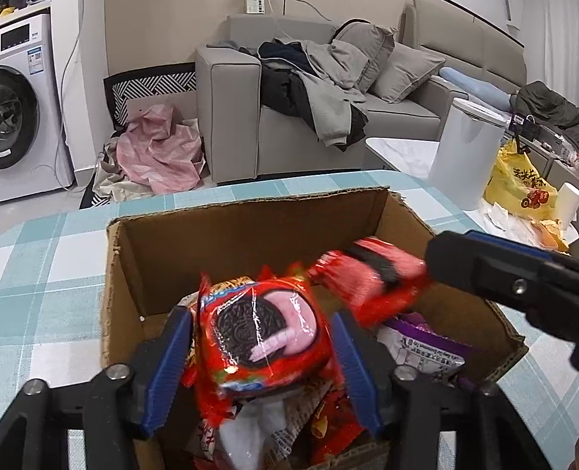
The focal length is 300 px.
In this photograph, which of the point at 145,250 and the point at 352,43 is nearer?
the point at 145,250

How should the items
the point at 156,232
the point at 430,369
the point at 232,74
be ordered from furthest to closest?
the point at 232,74, the point at 156,232, the point at 430,369

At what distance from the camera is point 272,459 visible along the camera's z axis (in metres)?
0.136

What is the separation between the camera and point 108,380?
63 millimetres

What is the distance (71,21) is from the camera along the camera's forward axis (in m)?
0.839

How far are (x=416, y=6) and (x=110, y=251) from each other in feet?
9.759

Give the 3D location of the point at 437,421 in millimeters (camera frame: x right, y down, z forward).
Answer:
(36, 44, 55)

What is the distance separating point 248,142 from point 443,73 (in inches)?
76.46

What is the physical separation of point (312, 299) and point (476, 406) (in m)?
0.108

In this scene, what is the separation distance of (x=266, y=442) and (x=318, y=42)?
2.401 metres

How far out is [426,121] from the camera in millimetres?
1660

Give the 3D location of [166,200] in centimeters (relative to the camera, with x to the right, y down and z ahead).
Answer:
(-19.1, -5.4, 44.5)

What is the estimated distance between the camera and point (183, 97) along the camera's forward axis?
1.972m

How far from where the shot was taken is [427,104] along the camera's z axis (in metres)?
1.844

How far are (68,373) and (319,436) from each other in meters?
0.235

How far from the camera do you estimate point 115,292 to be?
156 millimetres

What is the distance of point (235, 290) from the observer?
0.152 metres

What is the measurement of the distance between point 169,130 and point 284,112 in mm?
1130

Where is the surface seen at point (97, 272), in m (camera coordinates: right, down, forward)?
(-0.232, 0.046, 0.313)

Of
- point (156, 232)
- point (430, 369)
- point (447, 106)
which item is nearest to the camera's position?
point (430, 369)

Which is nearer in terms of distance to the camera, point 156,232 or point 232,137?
point 156,232

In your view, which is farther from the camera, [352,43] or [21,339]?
[352,43]

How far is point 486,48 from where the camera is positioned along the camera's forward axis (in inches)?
91.96
